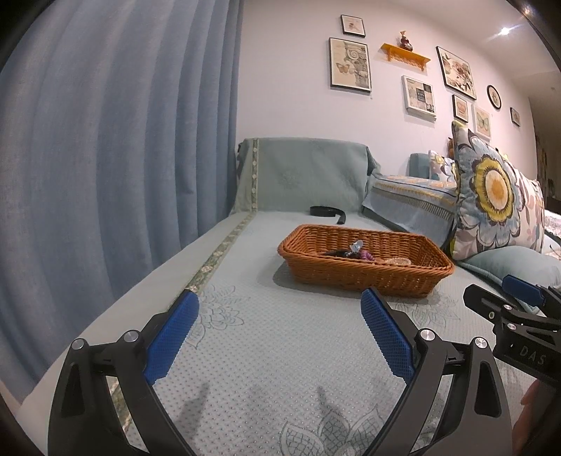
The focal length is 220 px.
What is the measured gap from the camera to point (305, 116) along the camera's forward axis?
4.205 feet

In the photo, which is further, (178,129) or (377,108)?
(377,108)

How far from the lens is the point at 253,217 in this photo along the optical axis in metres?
1.006

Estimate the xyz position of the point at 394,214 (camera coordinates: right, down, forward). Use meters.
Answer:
(0.493, -0.077, 0.838)

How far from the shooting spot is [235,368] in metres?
0.176

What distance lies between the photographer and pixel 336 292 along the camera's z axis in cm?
32.2

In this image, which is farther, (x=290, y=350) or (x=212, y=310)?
(x=212, y=310)

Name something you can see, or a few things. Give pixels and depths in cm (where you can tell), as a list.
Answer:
- basket [365,277]: 29.7 cm
- small orange shelf [406,56]
- blue curtain [116,158]: 35.0 cm

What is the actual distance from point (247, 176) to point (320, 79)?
870 mm

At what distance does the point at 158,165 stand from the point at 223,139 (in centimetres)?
64.2

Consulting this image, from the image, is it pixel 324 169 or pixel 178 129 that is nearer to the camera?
pixel 178 129

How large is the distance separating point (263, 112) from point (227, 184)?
1.821ft

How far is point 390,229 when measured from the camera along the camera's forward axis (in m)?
0.846

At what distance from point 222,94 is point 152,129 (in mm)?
679

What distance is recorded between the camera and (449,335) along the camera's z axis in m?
0.189

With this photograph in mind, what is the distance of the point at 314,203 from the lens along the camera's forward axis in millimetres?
1198

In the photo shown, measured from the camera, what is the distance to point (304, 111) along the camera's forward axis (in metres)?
1.272

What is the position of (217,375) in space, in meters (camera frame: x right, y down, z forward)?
(-0.060, 0.136, 0.166)
